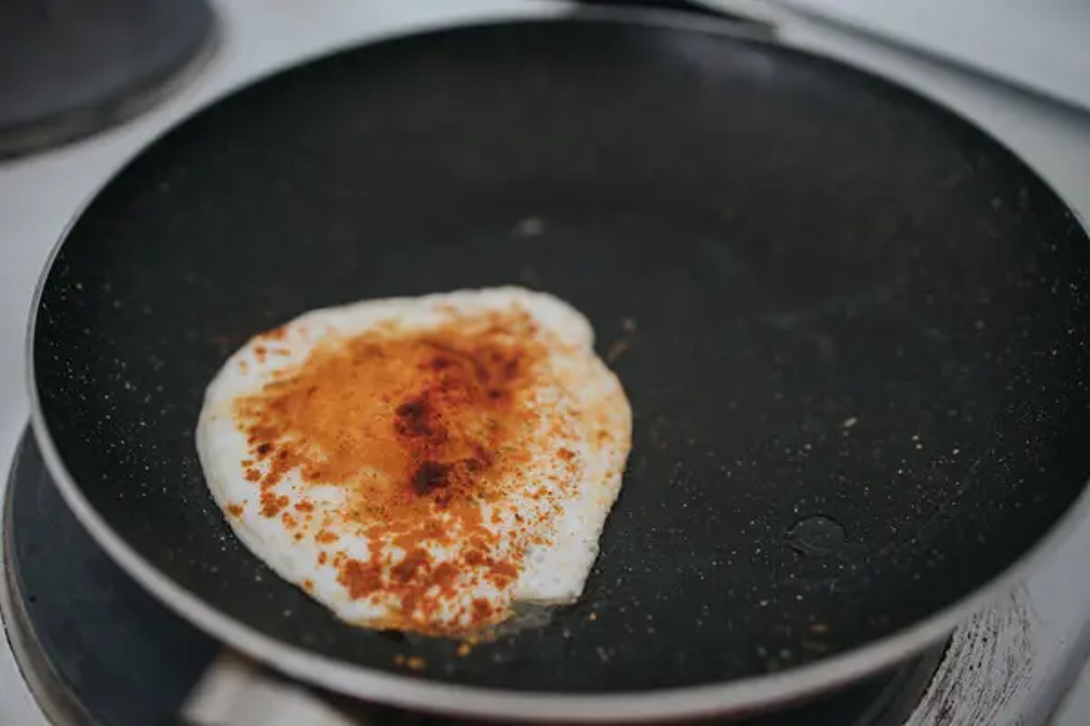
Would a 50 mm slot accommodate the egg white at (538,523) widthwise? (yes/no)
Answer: no
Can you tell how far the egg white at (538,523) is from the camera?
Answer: ~15.7 in
